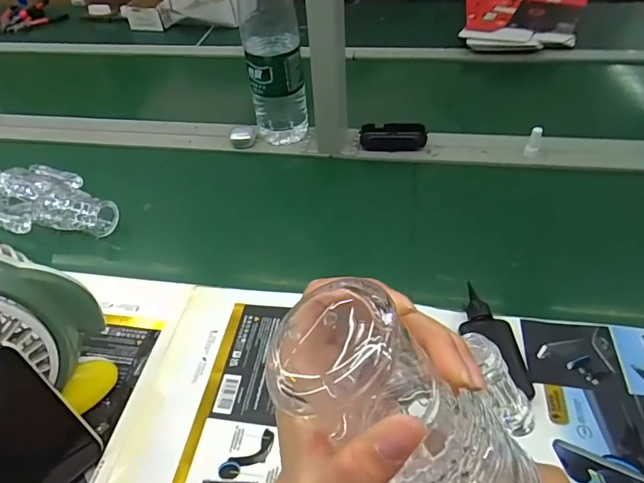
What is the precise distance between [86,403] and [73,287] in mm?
129

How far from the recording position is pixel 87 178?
2.456 feet

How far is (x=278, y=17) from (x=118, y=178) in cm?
36.4

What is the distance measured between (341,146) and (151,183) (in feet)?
1.051

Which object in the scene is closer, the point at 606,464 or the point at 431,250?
the point at 606,464

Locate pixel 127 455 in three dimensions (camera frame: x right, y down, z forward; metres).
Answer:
(-0.188, 0.208, 0.444)

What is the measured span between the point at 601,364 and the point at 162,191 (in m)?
0.642

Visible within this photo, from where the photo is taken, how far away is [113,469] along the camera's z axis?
0.437 metres

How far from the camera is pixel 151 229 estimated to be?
0.699m

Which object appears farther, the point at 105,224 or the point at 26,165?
the point at 26,165

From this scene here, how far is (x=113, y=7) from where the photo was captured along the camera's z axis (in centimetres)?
130.1

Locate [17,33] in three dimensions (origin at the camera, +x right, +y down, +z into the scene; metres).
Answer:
(-0.840, -0.574, 1.263)

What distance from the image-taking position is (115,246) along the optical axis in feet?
2.210

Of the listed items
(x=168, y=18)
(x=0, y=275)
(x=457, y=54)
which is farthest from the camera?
(x=168, y=18)

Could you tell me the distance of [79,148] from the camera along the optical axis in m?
0.817

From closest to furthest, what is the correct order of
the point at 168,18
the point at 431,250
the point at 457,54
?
1. the point at 431,250
2. the point at 457,54
3. the point at 168,18

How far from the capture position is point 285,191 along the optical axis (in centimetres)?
74.3

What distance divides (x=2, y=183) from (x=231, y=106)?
3.773ft

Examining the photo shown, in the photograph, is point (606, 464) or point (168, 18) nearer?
point (606, 464)

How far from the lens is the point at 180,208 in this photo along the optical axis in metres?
0.727

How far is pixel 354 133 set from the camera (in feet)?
2.644

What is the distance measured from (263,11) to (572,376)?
63.4cm

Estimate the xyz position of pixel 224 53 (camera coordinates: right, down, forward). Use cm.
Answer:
(-24.5, -47.5, 115.4)
